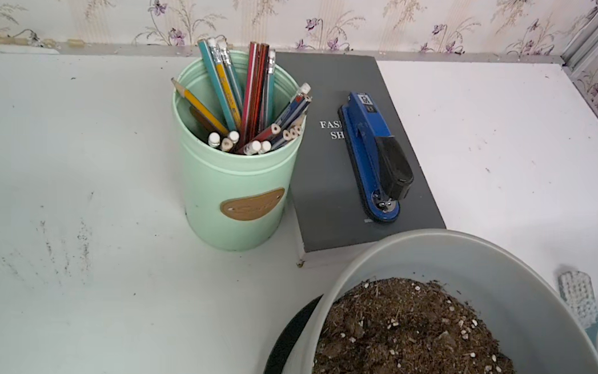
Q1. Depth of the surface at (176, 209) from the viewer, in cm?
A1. roughly 42.1 centimetres

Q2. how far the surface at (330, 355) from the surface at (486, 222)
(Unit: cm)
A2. roughly 32.1 centimetres

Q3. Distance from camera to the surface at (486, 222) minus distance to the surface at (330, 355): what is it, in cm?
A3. roughly 21.8 centimetres

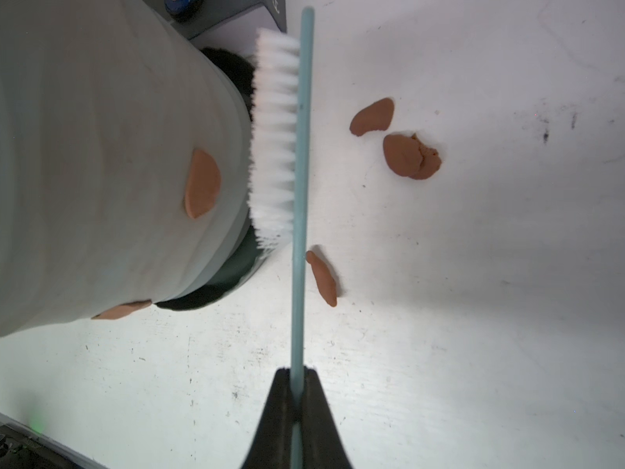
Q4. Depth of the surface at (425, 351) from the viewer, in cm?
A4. roughly 17.6 centimetres

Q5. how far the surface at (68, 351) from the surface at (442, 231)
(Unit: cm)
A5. roughly 43.2 centimetres

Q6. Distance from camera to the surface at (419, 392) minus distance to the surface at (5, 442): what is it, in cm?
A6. roughly -14.5 centimetres

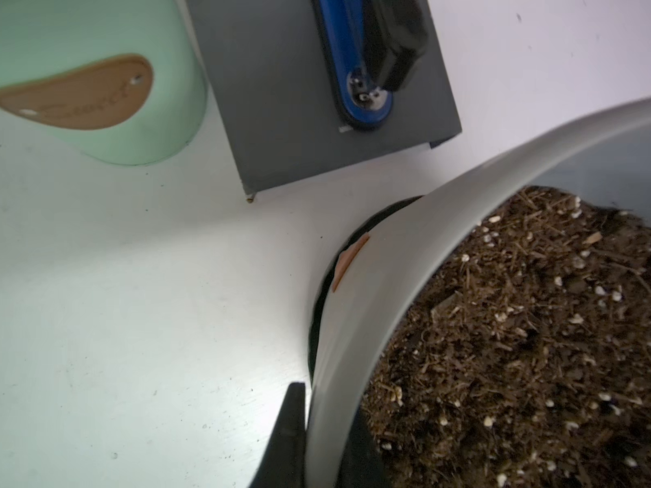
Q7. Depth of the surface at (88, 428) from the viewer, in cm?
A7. roughly 18.3 centimetres

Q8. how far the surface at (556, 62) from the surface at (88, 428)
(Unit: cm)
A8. roughly 49.4 centimetres

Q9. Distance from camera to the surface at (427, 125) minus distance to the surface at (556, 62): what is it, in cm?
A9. roughly -7.8 centimetres

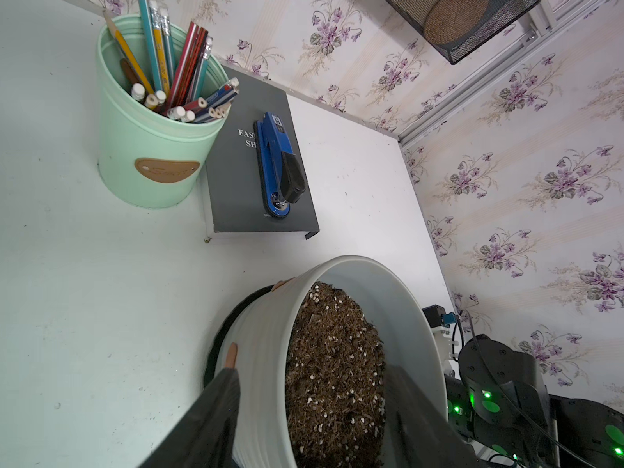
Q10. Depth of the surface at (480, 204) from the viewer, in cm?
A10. roughly 72.2 centimetres

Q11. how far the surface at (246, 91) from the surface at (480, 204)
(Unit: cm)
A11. roughly 65.9 centimetres

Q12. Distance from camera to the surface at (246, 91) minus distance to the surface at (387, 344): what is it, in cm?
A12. roughly 10.6 centimetres

